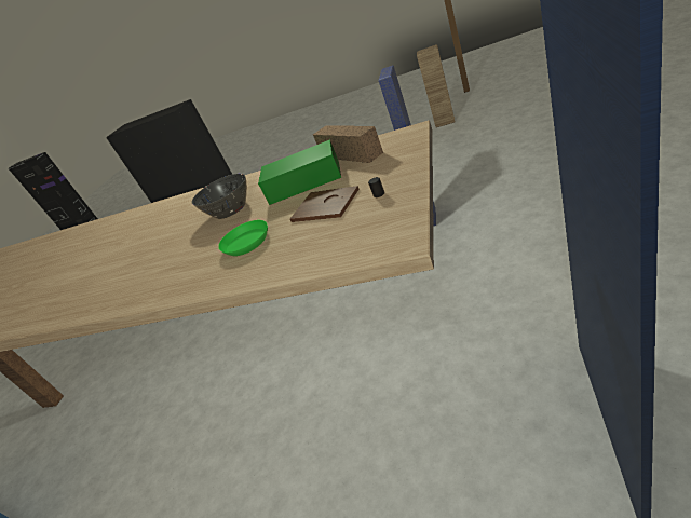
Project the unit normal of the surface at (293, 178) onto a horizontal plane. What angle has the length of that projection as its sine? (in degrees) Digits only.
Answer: 90
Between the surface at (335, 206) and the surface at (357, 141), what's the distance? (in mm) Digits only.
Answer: 206
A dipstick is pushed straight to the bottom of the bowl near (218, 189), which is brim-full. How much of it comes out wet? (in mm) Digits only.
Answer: 58
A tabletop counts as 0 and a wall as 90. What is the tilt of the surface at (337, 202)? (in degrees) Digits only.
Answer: 3
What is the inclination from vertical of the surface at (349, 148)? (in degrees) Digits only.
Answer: 0
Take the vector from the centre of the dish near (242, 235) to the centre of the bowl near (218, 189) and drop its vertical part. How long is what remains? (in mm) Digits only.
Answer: 223
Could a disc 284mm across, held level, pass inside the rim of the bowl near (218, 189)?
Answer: No.
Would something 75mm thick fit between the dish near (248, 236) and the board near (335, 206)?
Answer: No.
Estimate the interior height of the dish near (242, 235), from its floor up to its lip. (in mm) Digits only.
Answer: 16
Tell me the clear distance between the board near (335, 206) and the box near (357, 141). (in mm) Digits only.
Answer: 118
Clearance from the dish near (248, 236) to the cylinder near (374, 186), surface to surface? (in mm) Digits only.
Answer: 228
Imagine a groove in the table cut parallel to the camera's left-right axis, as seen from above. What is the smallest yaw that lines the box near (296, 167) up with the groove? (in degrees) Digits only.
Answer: 5
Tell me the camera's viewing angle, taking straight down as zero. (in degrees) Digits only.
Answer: 58
